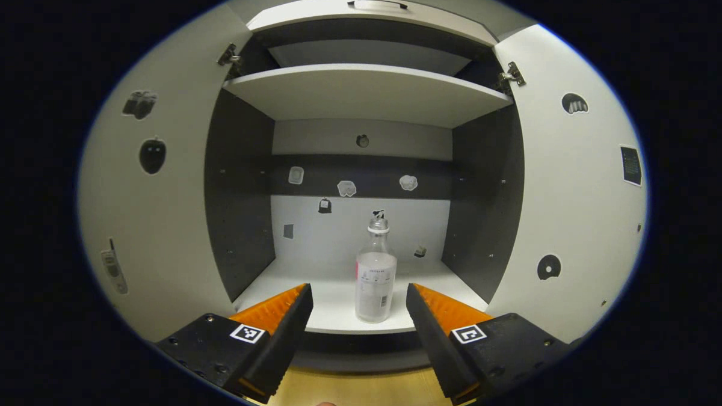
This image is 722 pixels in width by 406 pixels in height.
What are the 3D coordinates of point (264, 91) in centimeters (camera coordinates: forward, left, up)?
(25.2, 16.8, 22.1)

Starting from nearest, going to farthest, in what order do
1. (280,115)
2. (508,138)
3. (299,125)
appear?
(508,138) → (280,115) → (299,125)

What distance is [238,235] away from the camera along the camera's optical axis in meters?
0.302

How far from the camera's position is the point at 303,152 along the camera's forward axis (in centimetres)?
45.3

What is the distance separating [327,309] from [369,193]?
309 millimetres

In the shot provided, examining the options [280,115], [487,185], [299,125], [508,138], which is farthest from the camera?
[299,125]

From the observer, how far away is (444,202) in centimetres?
46.8

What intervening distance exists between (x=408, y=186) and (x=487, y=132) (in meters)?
0.240

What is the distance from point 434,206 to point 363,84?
363 millimetres

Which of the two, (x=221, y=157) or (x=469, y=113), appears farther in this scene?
(x=469, y=113)

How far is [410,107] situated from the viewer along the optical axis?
1.096 ft

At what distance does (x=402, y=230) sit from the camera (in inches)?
18.79

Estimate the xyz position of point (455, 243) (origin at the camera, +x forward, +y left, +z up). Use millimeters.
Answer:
(421, -232, -112)

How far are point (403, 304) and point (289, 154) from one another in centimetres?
46.1

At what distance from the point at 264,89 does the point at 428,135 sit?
15.42 inches

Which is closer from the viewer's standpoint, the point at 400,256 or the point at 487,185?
the point at 487,185

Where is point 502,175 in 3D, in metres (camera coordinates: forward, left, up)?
(0.261, -0.240, 0.054)

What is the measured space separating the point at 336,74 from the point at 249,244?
1.276 feet

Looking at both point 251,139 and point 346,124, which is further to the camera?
point 346,124

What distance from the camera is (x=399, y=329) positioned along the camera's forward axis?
22.9 cm

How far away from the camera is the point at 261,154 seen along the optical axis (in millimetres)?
389

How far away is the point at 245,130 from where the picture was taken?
30.2 centimetres

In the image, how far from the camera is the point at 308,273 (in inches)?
16.21
